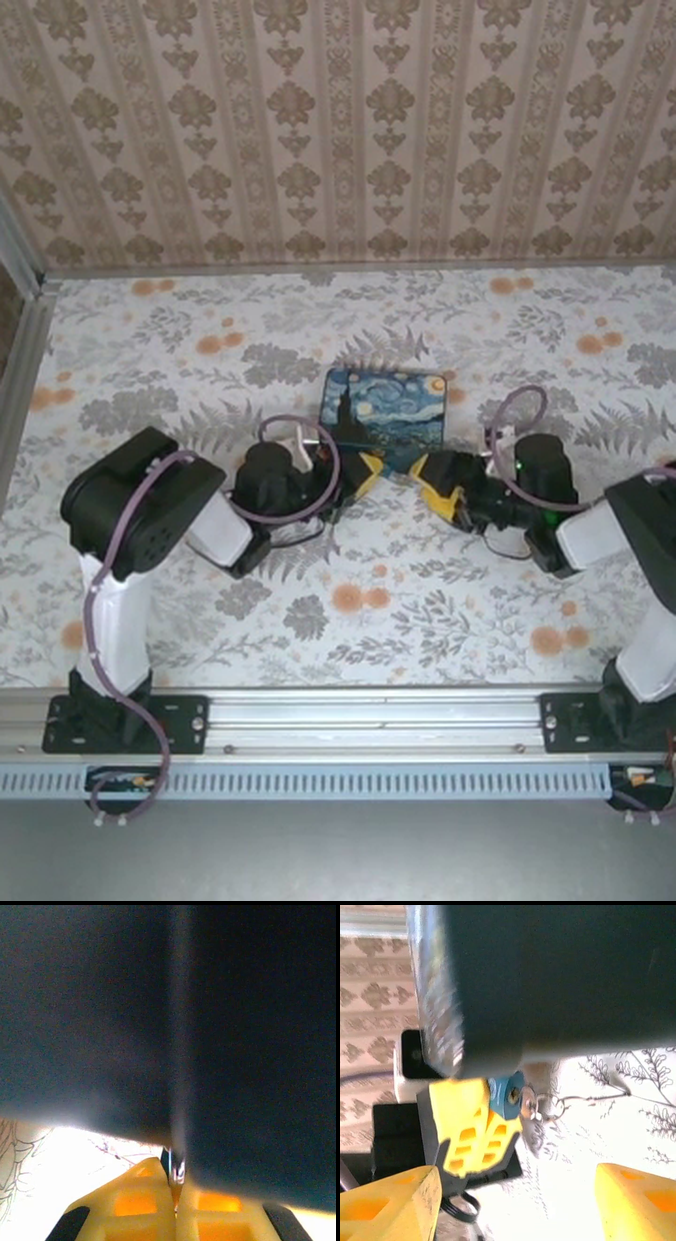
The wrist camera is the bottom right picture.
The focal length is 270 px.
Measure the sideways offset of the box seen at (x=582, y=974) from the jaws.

Right 0.015 metres.

